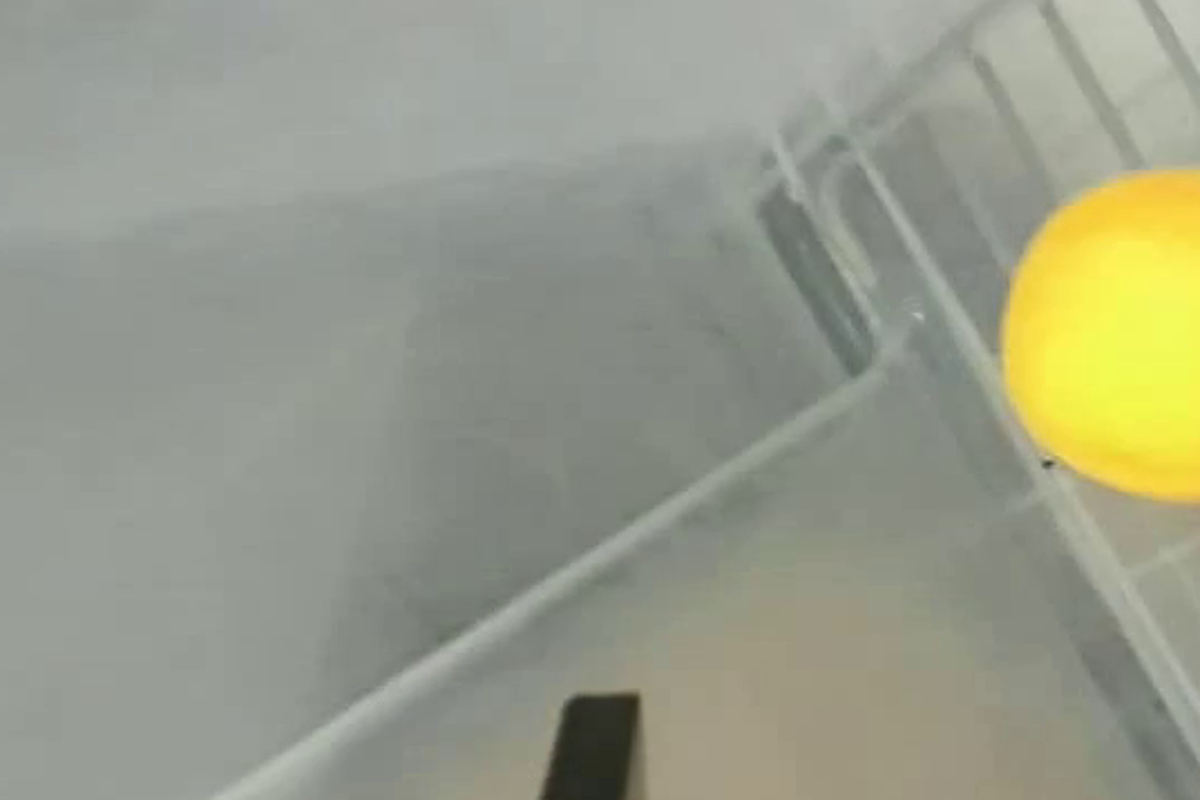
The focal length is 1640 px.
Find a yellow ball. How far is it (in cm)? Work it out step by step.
Pixel: (1178, 316)
Edges: (1176, 170), (1176, 501)
Span in pixels = 501 - 170 = 331 px
Physical span ~ 6.2 cm
Depth = focal length * physical span / span in pixels = 1640 * 6.2 / 331 = 30.7 cm
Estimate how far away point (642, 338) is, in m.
0.371
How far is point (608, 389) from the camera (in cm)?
35.8
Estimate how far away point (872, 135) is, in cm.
39.5
